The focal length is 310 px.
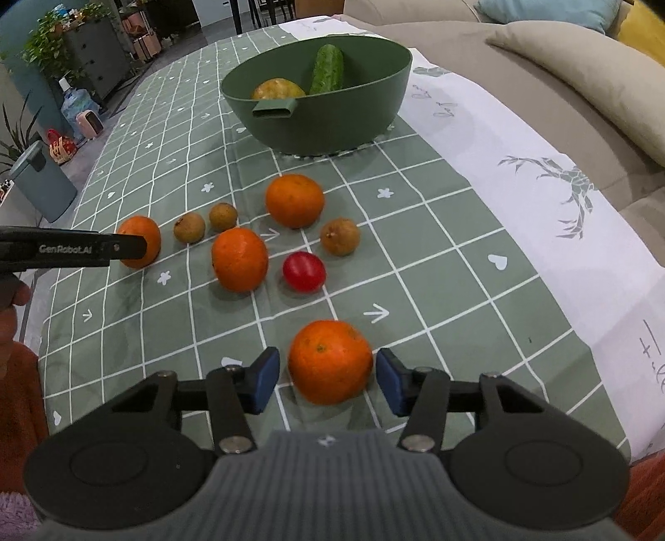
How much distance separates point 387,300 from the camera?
0.20 m

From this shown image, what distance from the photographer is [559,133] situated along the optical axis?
272 mm

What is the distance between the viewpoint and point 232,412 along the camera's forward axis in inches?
2.74

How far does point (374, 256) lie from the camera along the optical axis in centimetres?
21.6

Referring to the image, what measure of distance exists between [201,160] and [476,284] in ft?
1.02

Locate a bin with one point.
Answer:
(42, 183)

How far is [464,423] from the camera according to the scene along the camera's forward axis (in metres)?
0.15

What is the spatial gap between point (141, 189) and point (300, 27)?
2.261ft

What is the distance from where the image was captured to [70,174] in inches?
55.50

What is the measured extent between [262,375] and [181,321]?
0.14 m

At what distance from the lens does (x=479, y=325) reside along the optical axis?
17.8 cm

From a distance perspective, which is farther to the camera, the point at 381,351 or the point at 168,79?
the point at 168,79

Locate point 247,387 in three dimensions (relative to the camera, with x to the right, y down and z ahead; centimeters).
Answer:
(-2.6, 3.5, 9.7)

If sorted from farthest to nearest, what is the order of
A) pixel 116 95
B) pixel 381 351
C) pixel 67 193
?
pixel 116 95
pixel 67 193
pixel 381 351

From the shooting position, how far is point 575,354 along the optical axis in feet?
0.50

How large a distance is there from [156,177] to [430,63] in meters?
0.44

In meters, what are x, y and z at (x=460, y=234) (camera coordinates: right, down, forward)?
(0.098, -0.034, 0.215)

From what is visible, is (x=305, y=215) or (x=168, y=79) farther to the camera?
(x=168, y=79)
